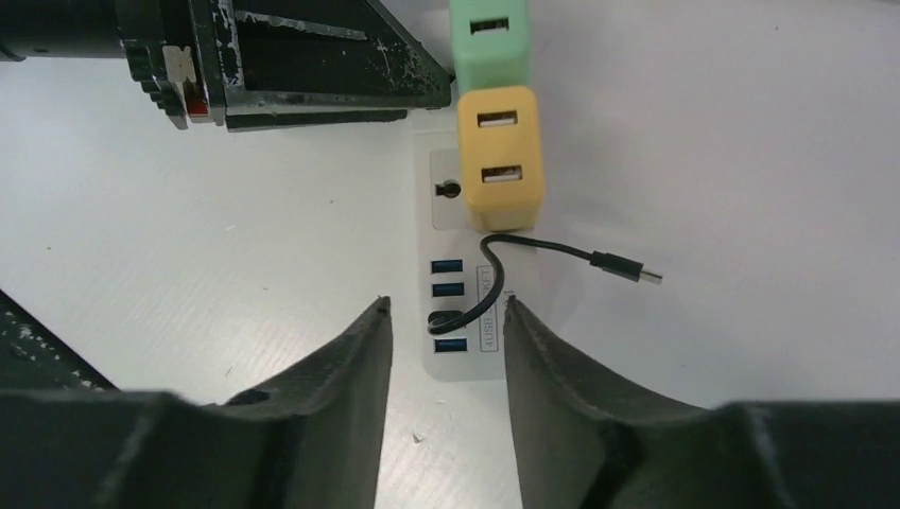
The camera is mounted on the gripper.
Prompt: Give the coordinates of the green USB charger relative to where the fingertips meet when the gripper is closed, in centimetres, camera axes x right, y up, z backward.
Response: (1.3, 9.2, 0.2)

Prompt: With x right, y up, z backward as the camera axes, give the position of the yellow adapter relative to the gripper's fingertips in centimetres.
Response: (1.6, 4.6, 0.9)

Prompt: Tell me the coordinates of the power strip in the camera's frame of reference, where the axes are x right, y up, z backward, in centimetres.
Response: (0.4, -3.8, -17.8)

